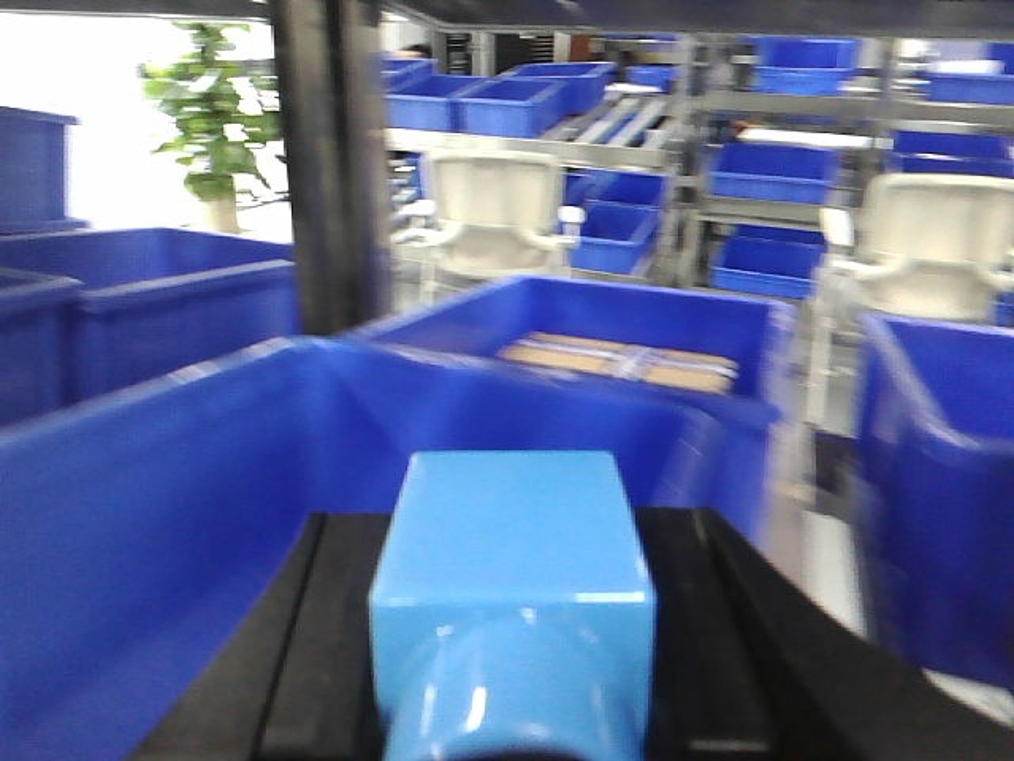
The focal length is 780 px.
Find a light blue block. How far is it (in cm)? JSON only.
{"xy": [512, 595], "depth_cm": 8.6}
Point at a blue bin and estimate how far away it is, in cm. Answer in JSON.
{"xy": [170, 300], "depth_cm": 75.0}
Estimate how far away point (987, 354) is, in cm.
82.1
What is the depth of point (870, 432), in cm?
75.7
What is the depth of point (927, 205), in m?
1.949
